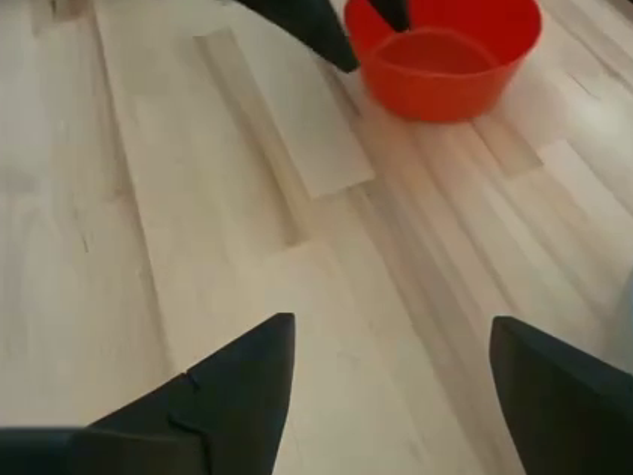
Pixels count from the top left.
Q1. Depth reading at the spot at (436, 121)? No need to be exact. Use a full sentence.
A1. The spot at (436, 121) has a depth from the camera of 0.30 metres.

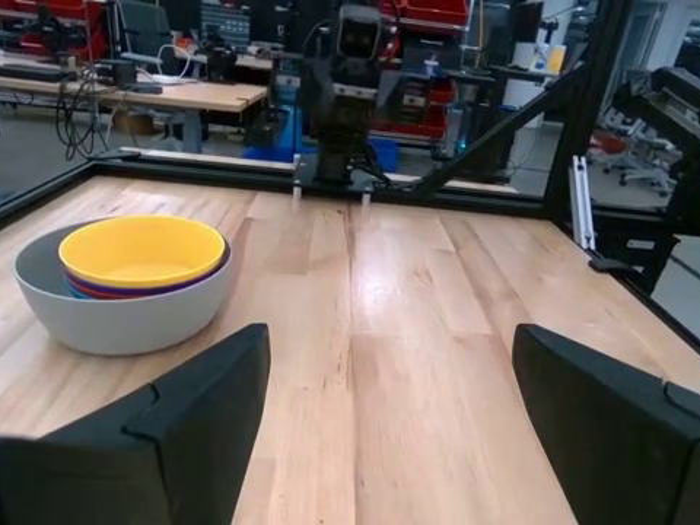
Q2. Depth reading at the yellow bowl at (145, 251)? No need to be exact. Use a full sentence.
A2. The yellow bowl at (145, 251) has a depth from the camera of 0.44 metres.

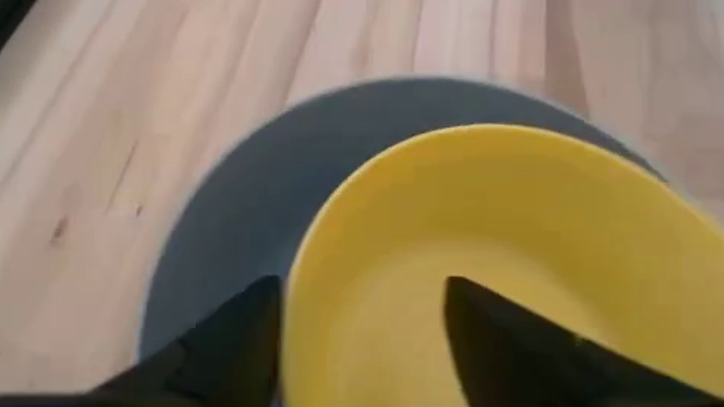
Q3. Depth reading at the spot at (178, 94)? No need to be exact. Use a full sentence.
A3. The spot at (178, 94) has a depth from the camera of 0.24 metres.

